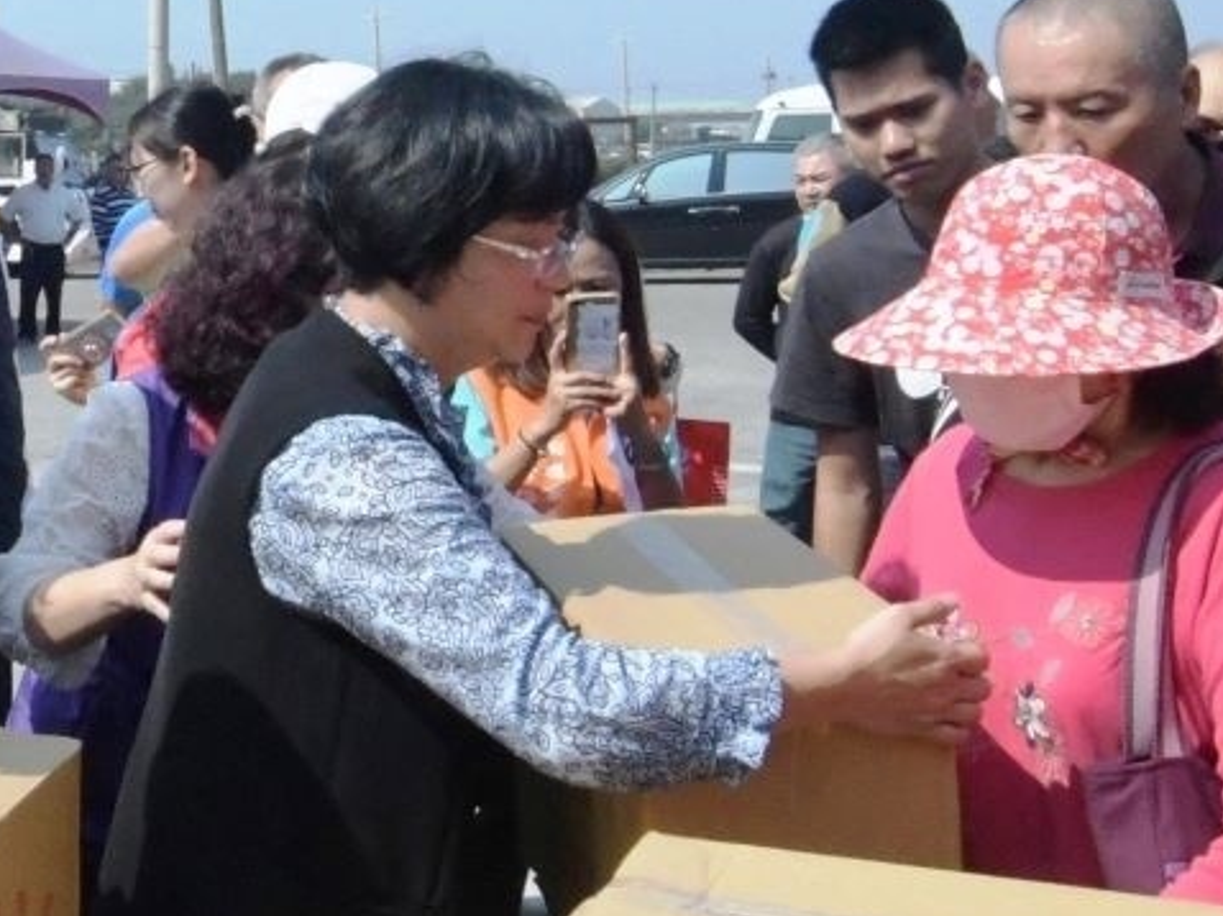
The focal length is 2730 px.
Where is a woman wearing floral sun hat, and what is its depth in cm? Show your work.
Location: (1114, 556)
Edge pixels: (1001, 170), (1206, 899)
Size in the image = sqrt((1206 - 1001)^2 + (899 - 170)^2) = 757 px
Actual size: about 59.4 cm
Distance from the camera = focal length * actual size / size in the image = 2730 * 59.4 / 757 = 214.2 cm
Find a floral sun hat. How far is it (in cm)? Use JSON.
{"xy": [1045, 282], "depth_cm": 213.6}
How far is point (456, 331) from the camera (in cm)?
218.6
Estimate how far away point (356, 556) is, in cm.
201.1
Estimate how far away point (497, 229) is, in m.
2.164
